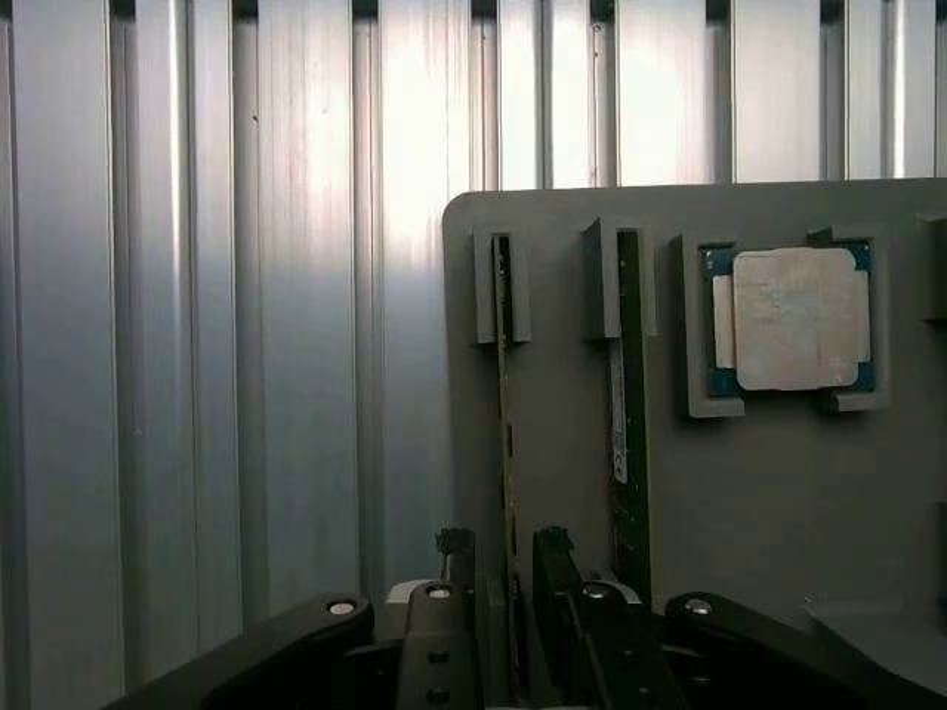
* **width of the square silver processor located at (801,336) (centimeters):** 5
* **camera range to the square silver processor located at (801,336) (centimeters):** 18
